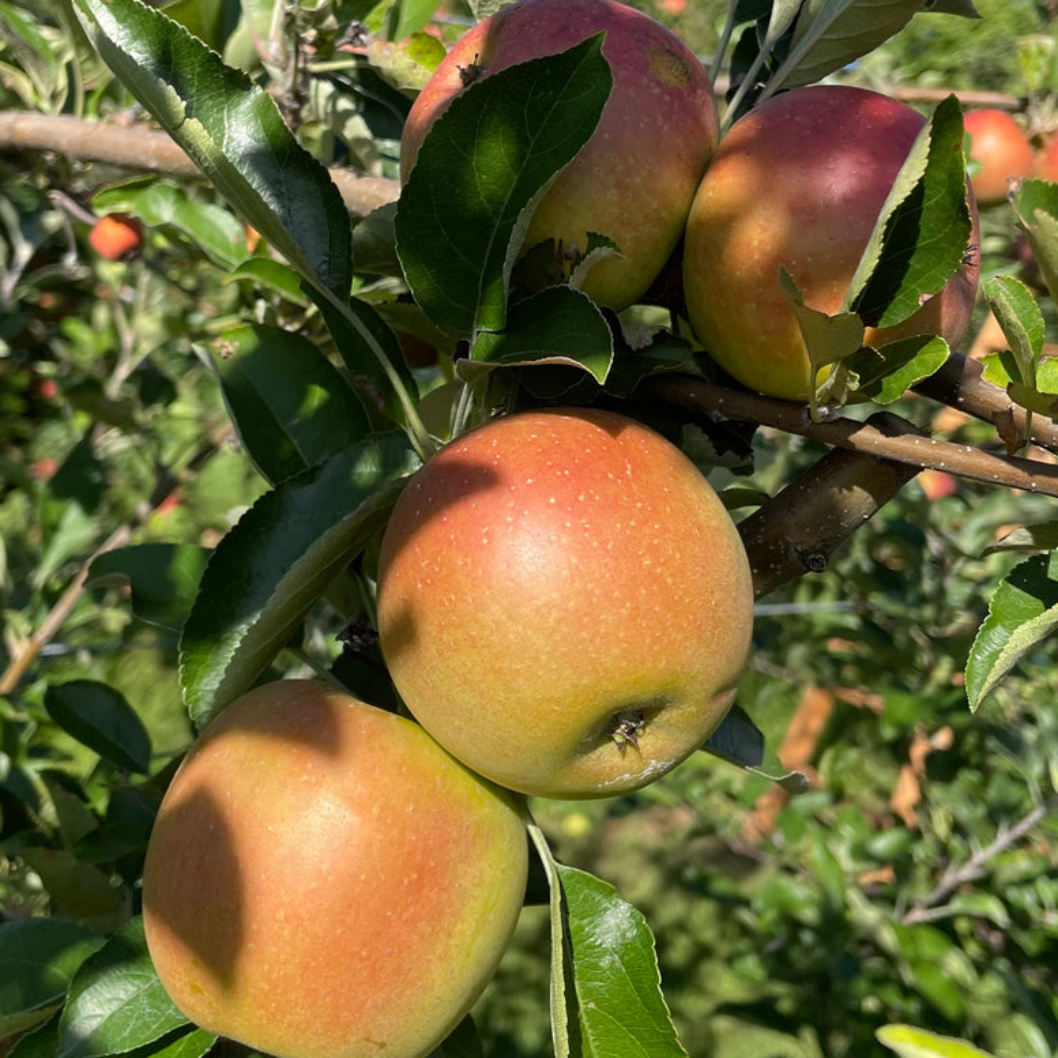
the apple cluster tip-to-tip length: 20.6 cm.
distance the apple cluster at column 520, row 579 to the apple at column 328, row 883: 6.8 cm.
breadth of the apple at column 328, row 883: 7.5 cm.
the apple at column 328, row 883 camera range: 29.9 cm.
